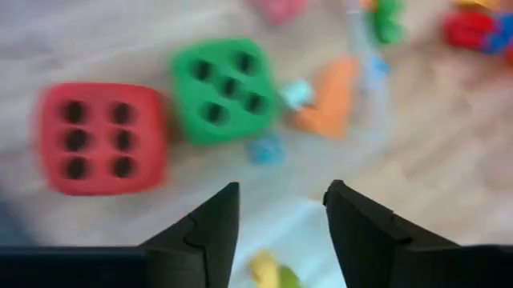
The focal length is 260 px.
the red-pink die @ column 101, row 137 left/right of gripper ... left
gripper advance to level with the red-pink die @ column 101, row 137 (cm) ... 7.1
